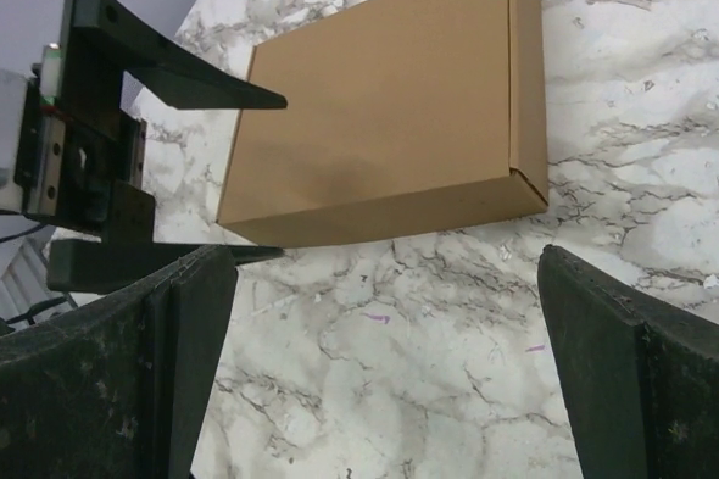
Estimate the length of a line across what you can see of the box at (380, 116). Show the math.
Real size ~ 19.4 cm
Edge pixels: (363, 2), (398, 236)
Size in the image = sqrt((398 - 363)**2 + (236 - 2)**2) = 237 px
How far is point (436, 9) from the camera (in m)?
0.387
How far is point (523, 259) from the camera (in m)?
0.348
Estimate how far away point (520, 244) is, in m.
0.352
